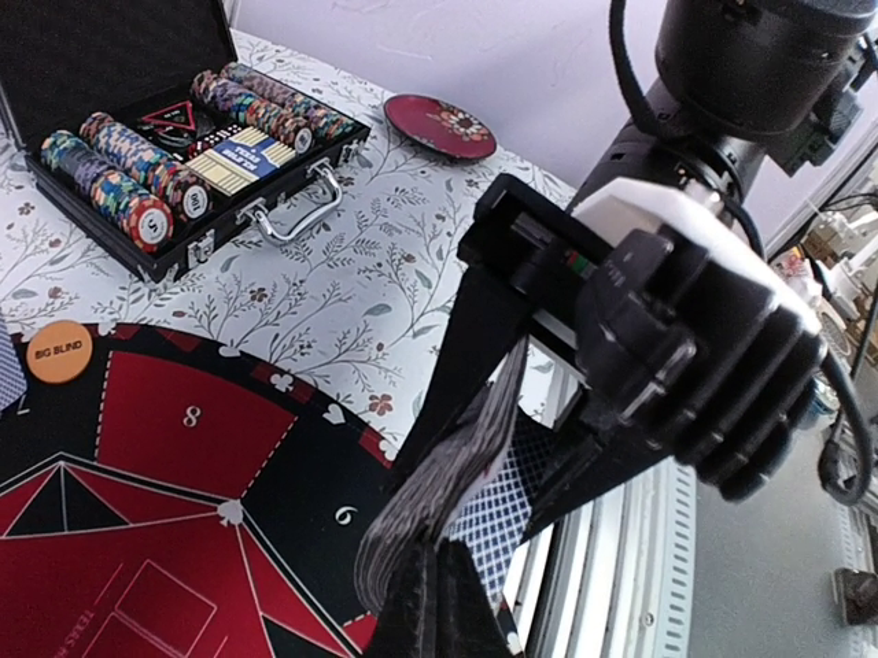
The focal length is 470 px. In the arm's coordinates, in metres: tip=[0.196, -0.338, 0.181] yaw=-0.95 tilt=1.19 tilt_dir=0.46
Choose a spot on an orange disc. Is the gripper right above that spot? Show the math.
Orange disc: pixel (59, 350)
Spot straight below the gripper: (436, 559)
Offset right in the image: about -0.196 m
Offset up in the image: about 0.119 m
Image right, in the arm's axes = (cos(yaw), sin(yaw)) = (cos(-0.95), sin(-0.95)) = (0.582, -0.813)
Image up, in the arm's axes = (-sin(yaw), cos(yaw)) = (0.813, 0.582)
Move = offset right * image right + offset up * image up = -0.196 * (0.582, -0.813) + 0.119 * (0.813, 0.582) = (-0.017, 0.229) m
Target = tip + move = (0.196, -0.338) + (-0.017, 0.229) = (0.179, -0.109) m
Distance to move = sqrt((-0.017)^2 + 0.229^2) = 0.230 m
Lined up (within 0.02 m)? 0.230 >= 0.02, so no
